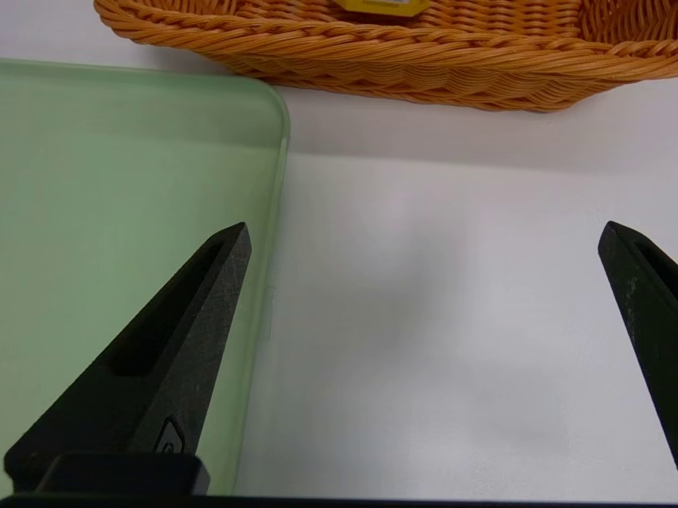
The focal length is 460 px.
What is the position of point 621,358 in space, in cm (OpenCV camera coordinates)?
(15.6, 5.8, 23.7)

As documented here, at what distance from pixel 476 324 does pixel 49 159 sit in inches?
11.05

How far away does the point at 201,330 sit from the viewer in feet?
0.296

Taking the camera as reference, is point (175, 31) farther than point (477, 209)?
No

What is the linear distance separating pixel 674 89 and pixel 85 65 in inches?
15.33

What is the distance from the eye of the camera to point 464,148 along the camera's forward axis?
0.283 m

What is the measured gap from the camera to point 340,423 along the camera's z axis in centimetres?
24.3

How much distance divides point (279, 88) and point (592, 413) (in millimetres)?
272

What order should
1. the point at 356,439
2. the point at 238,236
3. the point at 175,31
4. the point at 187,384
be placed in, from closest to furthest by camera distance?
the point at 187,384
the point at 238,236
the point at 175,31
the point at 356,439

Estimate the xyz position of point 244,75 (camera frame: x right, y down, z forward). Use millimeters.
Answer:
(-59, -113, 297)

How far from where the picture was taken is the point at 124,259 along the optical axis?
0.920ft

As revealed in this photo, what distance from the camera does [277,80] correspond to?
297 millimetres

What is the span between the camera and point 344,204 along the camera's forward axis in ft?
0.917

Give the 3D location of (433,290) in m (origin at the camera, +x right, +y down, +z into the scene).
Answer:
(0.055, 0.021, 0.259)

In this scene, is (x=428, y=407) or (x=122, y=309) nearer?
(x=428, y=407)

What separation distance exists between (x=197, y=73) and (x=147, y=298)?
15.2 centimetres

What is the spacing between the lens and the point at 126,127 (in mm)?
307

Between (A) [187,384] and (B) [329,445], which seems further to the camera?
(B) [329,445]

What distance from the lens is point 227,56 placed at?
267 millimetres

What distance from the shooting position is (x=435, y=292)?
25.8 centimetres

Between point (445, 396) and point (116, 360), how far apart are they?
197 mm

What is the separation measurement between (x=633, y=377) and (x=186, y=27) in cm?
28.8

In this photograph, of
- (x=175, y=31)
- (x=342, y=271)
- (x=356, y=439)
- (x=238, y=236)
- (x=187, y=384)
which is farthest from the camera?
(x=342, y=271)
